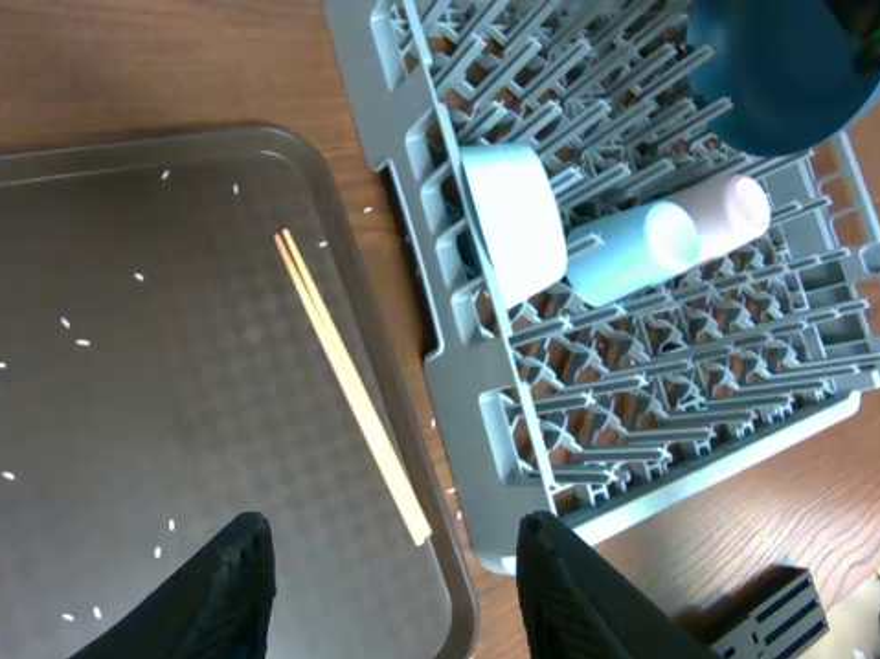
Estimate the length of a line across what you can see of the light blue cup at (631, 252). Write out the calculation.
True span ≈ 6.1 cm
Opposite edges: (617, 215), (645, 287)
Span in the image = √((645 − 617)² + (287 − 215)²) = 77 px
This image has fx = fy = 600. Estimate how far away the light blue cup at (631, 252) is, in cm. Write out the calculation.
Distance from the camera = focal length × true span ÷ span in the image = 600 × 6.1 ÷ 77 = 47.5 cm
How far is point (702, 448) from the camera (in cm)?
54.4
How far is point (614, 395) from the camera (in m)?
0.516
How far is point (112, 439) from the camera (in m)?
0.353
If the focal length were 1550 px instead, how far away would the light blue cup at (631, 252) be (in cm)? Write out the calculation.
Distance from the camera = focal length × true span ÷ span in the image = 1550 × 6.1 ÷ 77 = 122.8 cm
